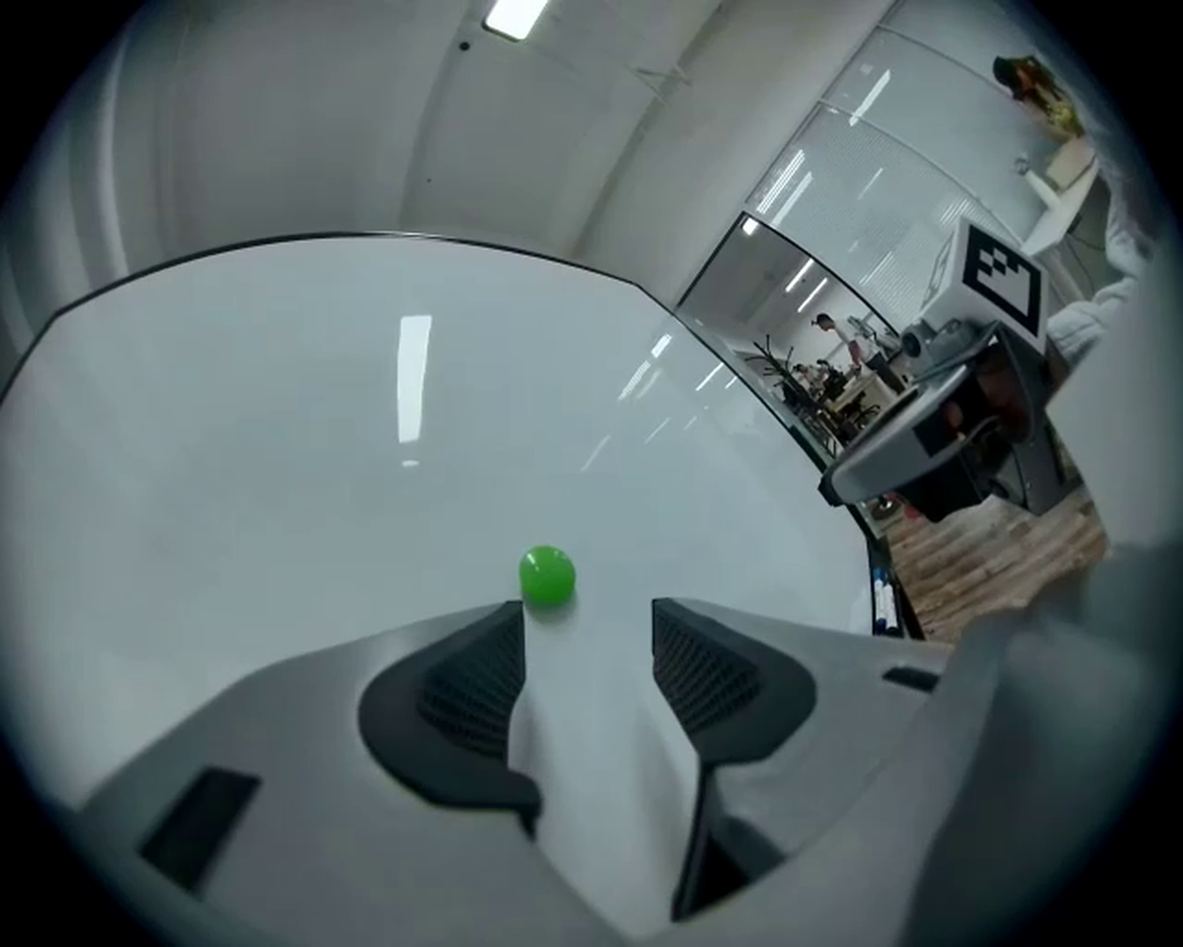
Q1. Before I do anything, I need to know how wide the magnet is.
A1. about 2.8 centimetres

